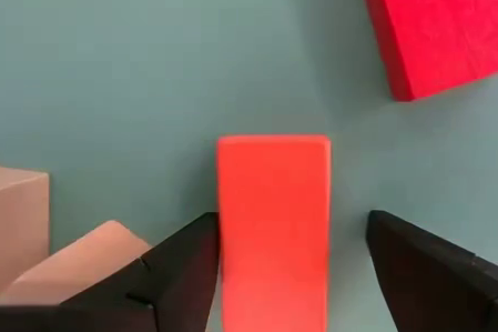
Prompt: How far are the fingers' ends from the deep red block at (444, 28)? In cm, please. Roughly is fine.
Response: 7 centimetres.

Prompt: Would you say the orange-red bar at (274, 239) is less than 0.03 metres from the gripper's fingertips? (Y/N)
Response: Y.

